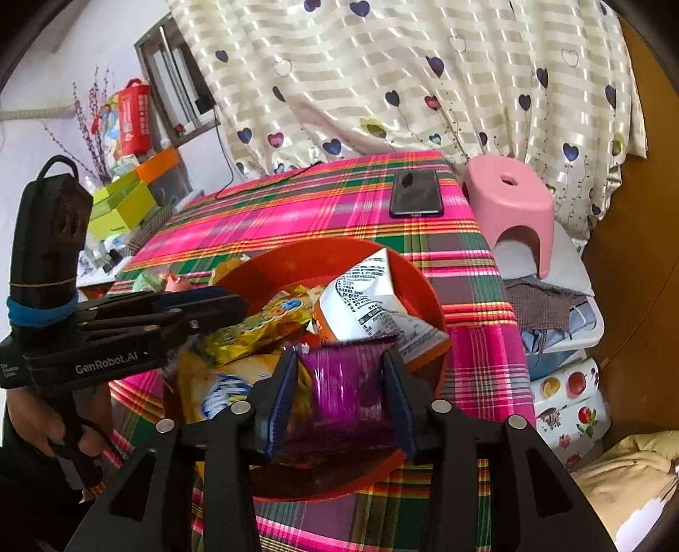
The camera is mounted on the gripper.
quick q: the spot at (333, 352) farther from cam than the spot at (126, 381)? Format: JSON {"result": false}
From where this photo was taken, how far away is the purple packet (millimetres)? Format: JSON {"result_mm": 100}
distance from camera to the plaid tablecloth near (297, 212) (millimetres)? Format: JSON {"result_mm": 424}
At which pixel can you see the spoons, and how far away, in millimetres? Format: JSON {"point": null, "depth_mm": null}
Let me know the depth of the spot at (487, 126). Give it in millimetres. Format: JSON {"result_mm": 497}
